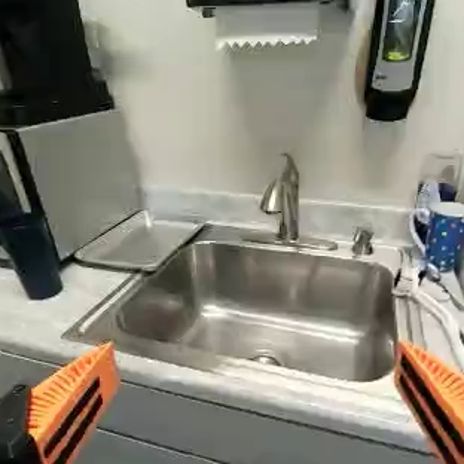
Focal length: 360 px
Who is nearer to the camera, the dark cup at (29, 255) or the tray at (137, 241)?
the dark cup

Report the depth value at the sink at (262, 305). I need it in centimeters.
95.8 centimeters

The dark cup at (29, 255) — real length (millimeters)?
173 millimeters

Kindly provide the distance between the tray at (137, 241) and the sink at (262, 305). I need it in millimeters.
372 millimeters

